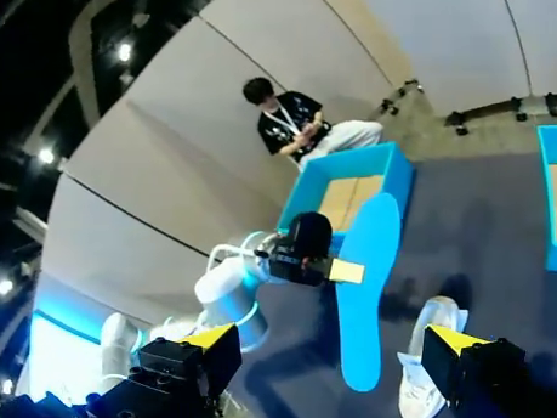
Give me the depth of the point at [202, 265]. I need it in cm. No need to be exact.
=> Its depth is about 170 cm.
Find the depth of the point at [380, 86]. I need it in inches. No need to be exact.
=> Maybe 85 in.
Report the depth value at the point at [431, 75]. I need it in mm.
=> 1336 mm, roughly.
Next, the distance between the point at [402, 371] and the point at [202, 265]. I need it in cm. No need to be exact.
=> Just about 149 cm.
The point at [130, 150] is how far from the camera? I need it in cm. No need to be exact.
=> Roughly 150 cm.
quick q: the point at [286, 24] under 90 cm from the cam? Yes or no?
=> no
